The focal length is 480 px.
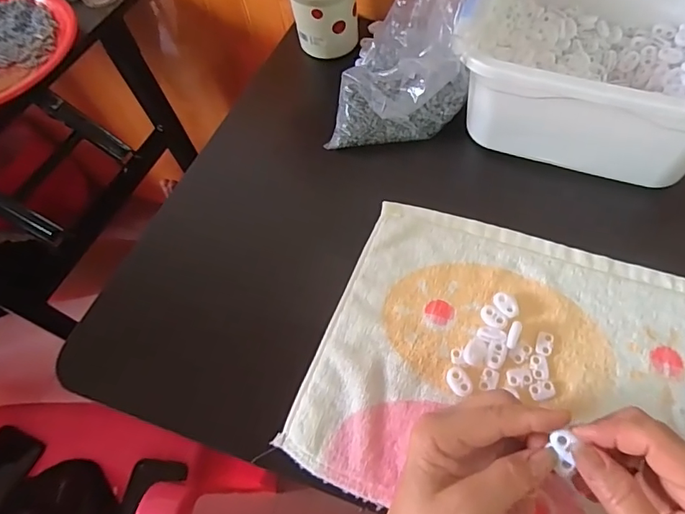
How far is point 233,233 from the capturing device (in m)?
0.522

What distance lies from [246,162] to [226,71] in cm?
34.6

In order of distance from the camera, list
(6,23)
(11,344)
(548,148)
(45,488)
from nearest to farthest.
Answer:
(548,148) < (6,23) < (45,488) < (11,344)

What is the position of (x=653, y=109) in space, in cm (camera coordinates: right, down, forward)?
(23.6, -11.1, 32.7)

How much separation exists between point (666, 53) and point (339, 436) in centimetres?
46.0

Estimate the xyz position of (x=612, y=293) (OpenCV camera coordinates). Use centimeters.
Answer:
(22.5, 3.0, 37.9)

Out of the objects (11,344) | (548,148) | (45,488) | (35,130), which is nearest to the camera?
(548,148)

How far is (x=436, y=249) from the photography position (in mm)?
415

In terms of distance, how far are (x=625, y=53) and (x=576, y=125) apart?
13.8 cm

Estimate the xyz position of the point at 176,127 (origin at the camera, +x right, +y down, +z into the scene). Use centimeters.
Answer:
(-29.5, -23.8, 87.7)

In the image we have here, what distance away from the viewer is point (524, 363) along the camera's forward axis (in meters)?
0.361

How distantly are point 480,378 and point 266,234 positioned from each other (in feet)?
0.972

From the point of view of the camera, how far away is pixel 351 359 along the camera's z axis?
0.379 m

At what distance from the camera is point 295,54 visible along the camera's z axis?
0.559 meters

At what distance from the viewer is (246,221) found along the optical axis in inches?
20.99

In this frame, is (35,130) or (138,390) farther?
(35,130)

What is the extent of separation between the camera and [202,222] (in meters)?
0.489

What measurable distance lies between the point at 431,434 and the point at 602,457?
0.095m

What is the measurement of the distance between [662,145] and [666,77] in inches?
3.73

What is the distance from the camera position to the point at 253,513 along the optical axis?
1060 mm

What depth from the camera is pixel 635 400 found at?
342mm

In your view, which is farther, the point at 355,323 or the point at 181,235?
the point at 181,235

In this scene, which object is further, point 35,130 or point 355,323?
point 35,130
